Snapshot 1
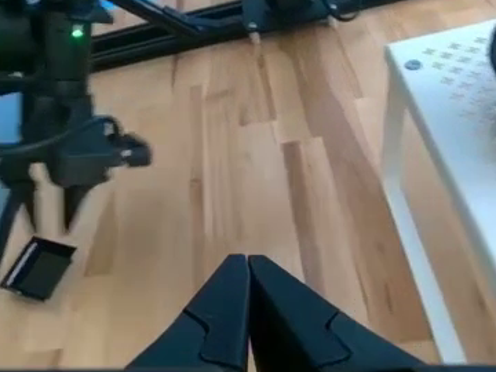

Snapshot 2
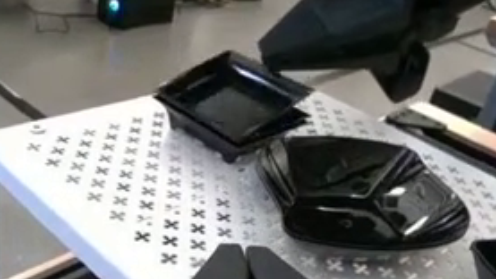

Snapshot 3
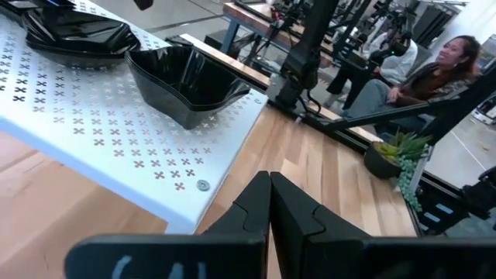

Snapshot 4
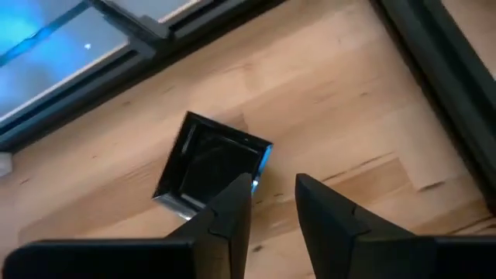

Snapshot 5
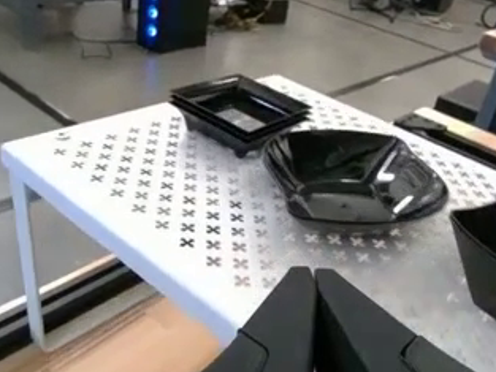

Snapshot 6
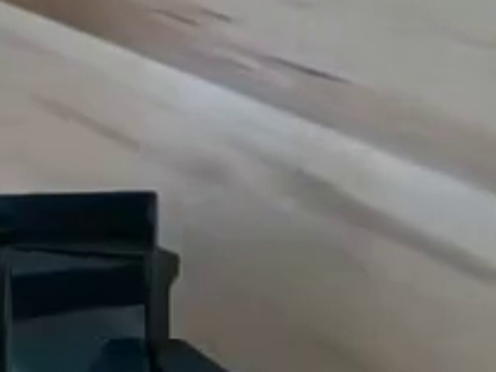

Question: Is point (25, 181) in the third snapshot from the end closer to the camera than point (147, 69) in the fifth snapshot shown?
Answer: yep

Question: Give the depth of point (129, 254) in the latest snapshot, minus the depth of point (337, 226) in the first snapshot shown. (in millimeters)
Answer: -304 mm

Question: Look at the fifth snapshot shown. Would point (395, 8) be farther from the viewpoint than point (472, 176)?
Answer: yep

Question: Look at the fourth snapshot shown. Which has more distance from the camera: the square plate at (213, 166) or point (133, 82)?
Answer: point (133, 82)

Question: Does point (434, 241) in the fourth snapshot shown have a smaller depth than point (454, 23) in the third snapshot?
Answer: yep

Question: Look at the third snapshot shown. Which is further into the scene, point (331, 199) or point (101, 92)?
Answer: point (331, 199)

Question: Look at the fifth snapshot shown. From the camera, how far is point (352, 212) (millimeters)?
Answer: 232 mm

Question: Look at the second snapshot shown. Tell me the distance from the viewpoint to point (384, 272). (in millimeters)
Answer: 252 mm

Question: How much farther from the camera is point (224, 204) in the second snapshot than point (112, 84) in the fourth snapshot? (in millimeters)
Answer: 77 mm

